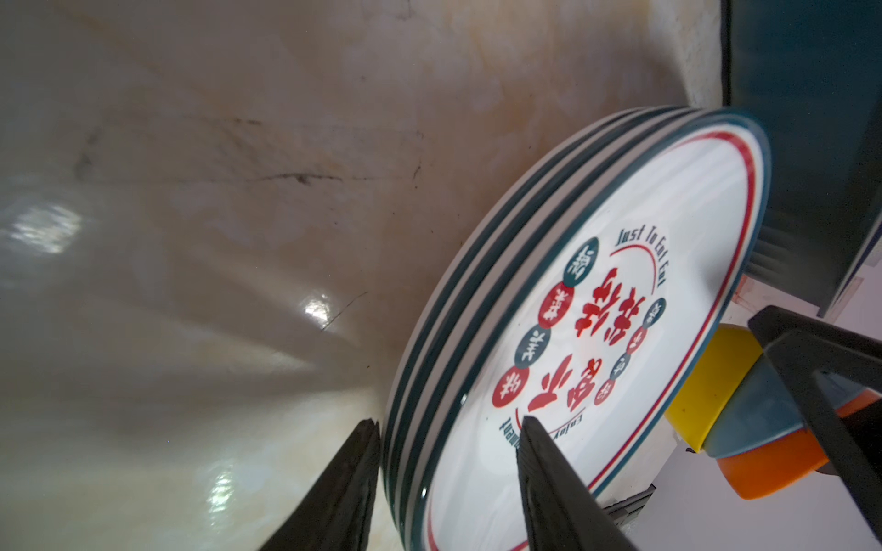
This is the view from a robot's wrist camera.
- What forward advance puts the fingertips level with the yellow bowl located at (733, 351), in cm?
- Counting only the direction the gripper points, the yellow bowl located at (733, 351) is ahead of the jaw tips by 12.0 centimeters.
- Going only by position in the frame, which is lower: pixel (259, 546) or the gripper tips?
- In the frame, pixel (259, 546) appears lower than the gripper tips.
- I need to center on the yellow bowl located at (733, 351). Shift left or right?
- To line up with the yellow bowl located at (733, 351), the gripper must shift right.
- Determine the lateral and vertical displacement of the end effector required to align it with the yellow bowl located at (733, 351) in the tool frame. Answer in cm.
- The in-plane displacement from the gripper axis to the yellow bowl located at (733, 351) amounts to 22.6 centimeters right and 7.6 centimeters down.
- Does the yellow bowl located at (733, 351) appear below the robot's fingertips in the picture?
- No.
